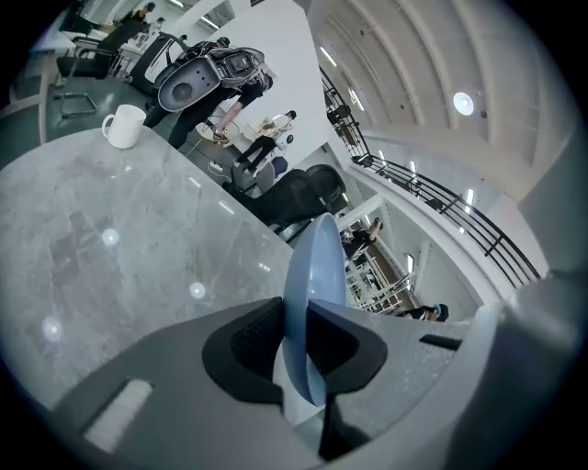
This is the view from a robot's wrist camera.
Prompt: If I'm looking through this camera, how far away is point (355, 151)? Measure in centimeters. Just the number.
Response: 476.9

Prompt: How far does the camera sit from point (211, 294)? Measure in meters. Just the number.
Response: 0.258

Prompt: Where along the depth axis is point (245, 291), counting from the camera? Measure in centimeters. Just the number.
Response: 33.8

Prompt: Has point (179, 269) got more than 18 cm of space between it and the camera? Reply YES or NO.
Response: YES

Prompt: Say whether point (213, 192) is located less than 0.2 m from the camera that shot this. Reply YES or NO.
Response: NO

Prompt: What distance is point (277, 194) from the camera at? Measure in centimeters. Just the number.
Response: 76.2

